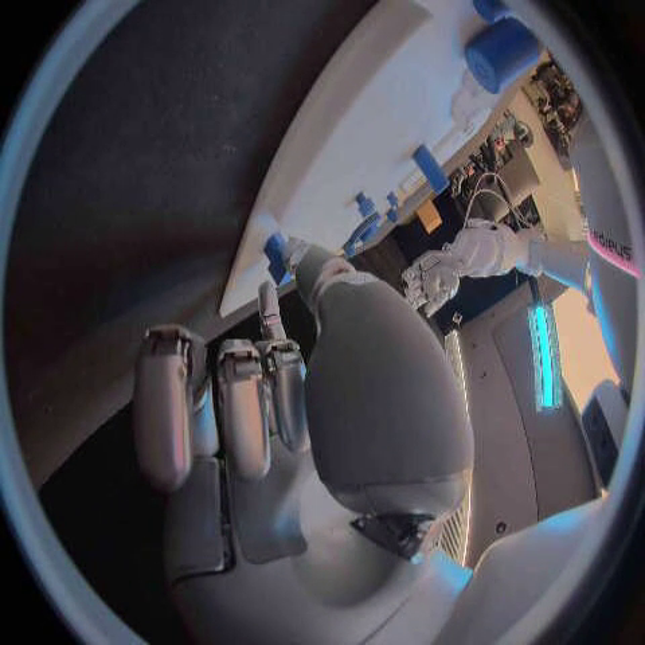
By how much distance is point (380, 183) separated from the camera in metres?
0.152

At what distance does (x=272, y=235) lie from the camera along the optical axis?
0.407 feet

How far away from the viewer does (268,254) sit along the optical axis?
0.424 ft

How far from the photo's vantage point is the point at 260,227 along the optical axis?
4.18 inches

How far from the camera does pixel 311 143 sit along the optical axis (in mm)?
68

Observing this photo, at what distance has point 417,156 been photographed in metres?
0.123

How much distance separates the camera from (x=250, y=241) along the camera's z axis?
0.112m

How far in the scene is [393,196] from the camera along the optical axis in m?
0.206
